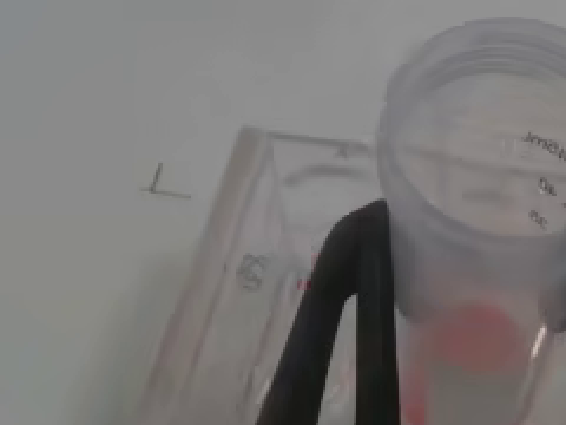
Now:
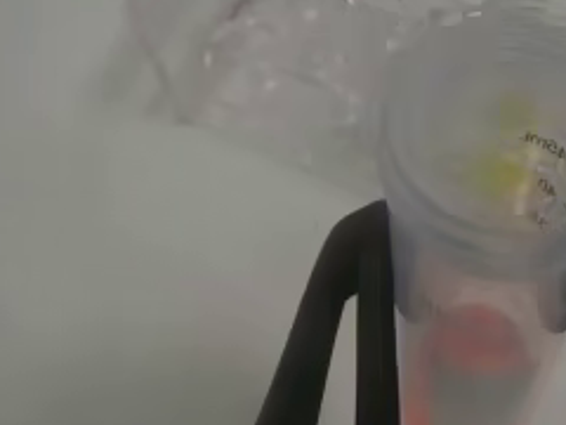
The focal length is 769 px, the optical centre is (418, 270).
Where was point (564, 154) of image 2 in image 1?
moved
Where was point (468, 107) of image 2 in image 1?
moved
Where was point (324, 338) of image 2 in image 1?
on the gripper
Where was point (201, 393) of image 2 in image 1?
out of view
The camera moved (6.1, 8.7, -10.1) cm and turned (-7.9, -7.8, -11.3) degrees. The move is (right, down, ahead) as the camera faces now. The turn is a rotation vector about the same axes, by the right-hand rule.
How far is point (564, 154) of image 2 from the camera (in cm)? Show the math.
In image 1: it moved, so can't triangulate
Estimated depth ≈ 11.2 cm
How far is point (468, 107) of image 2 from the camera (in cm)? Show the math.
In image 1: it moved, so can't triangulate
Estimated depth ≈ 11.1 cm
